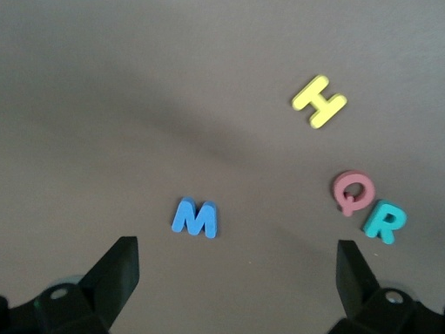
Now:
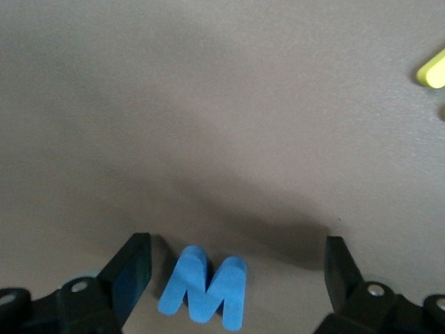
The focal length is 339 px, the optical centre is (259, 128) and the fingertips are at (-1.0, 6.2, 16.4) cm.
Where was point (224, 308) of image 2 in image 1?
[205, 227]
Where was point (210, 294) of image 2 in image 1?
[197, 220]
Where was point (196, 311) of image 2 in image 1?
[191, 230]
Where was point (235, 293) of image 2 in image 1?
[210, 219]
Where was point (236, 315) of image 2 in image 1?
[212, 230]
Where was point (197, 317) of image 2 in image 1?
[192, 233]
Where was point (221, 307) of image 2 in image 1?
[204, 227]
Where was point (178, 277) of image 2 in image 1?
[180, 213]
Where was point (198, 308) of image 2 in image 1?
[192, 228]
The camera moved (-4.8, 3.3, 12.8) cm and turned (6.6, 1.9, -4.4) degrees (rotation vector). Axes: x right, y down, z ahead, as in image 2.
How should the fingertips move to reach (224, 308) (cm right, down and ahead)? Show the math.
In image 1: (205, 227)
Lens distortion: small
Without the rotation = (205, 227) rotated by (-6.6, -1.9, 4.4) degrees = (182, 267)
Shift in x = 182 − 224 = -42 px
Pixels from centre = 182 − 259 = -77 px
Depth = (focal length × move right − pixels from centre × move ahead) ÷ shift = (339 × (-4.8) − (-77) × 12.8) ÷ (-42) = (-1627.2 − (-985.6)) ÷ (-42) = -641.6 ÷ (-42) = 15.3 cm
Right of the camera = (x − centre x) × depth ÷ focal length = (224 − 259) × 15.3 ÷ 339 = -1.6 cm
Down from the camera = (y − centre y) × depth ÷ focal length = (308 − 128) × 15.3 ÷ 339 = 8.1 cm
From the fingertips = (right, down, depth) − fingertips = (-1.6, 8.1, 15.3) − (-1.0, 6.2, 16.4) = (-0.6, 1.9, -1.1) cm
Between the fingers? no
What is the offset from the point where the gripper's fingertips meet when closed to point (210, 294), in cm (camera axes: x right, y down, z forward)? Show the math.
In image 1: (197, 220)
Lens distortion: small
Without the rotation = (197, 220) rotated by (-6.6, -1.9, 4.4) degrees = (174, 258)
Shift in x = 174 − 210 = -36 px
Pixels from centre = 174 − 259 = -85 px
Depth = (focal length × move right − pixels from centre × move ahead) ÷ shift = (339 × (-4.8) − (-85) × 12.8) ÷ (-36) = (-1627.2 − (-1088)) ÷ (-36) = -539.2 ÷ (-36) = 15.0 cm
Right of the camera = (x − centre x) × depth ÷ focal length = (210 − 259) × 15.0 ÷ 339 = -2.2 cm
Down from the camera = (y − centre y) × depth ÷ focal length = (294 − 128) × 15.0 ÷ 339 = 7.3 cm
From the fingertips = (right, down, depth) − fingertips = (-2.2, 7.3, 15.0) − (-1.0, 6.2, 16.4) = (-1.2, 1.1, -1.4) cm
Between the fingers? maybe
